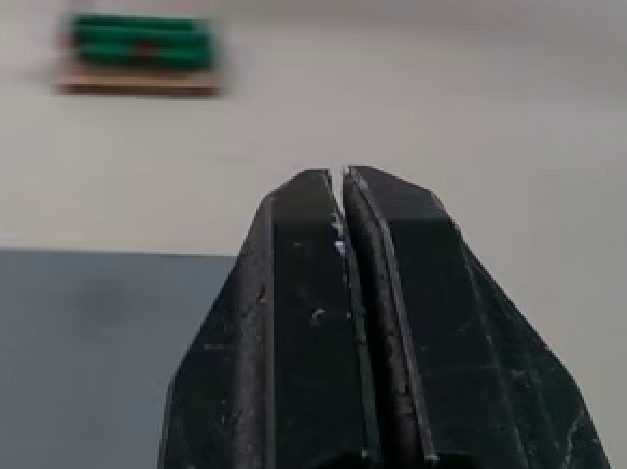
[request] Pick the nearer of the surface at (365, 463) and the surface at (33, 91).
[reply] The surface at (365, 463).
[request] Pick the nearer of the surface at (123, 18) and the surface at (74, 300).
[reply] The surface at (74, 300).
[request] How much distance separates the camera from the surface at (257, 263)? Round it. Say it as you would aloud.
[reply] Eight centimetres.
[request] The surface at (259, 302): less than 10 centimetres from camera?
[reply] Yep.
[request] Find the depth of the surface at (490, 353). Round it. Say it as you would aloud.
[reply] Seven centimetres.
[request] Between the surface at (490, 353) and the surface at (259, 302), how far is it? Round it. Say it as you would aloud.
[reply] Two centimetres.
